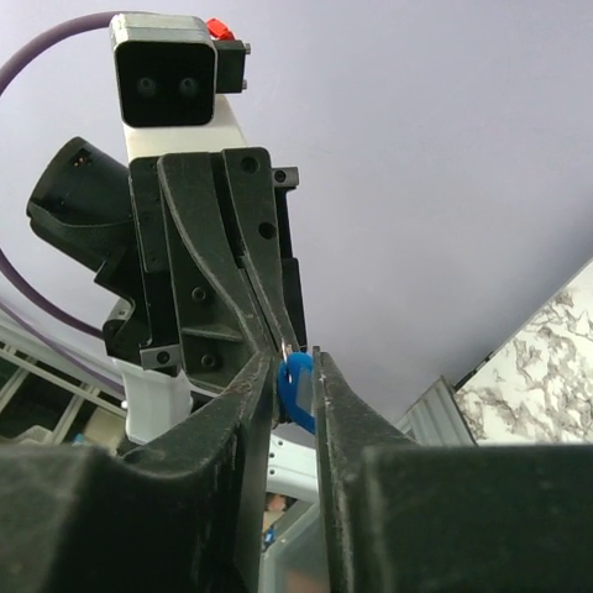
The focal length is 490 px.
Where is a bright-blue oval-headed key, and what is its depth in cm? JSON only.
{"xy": [299, 363], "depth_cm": 15.5}
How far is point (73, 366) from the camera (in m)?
0.72
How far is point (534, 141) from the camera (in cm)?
65.8
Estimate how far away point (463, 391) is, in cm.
78.2
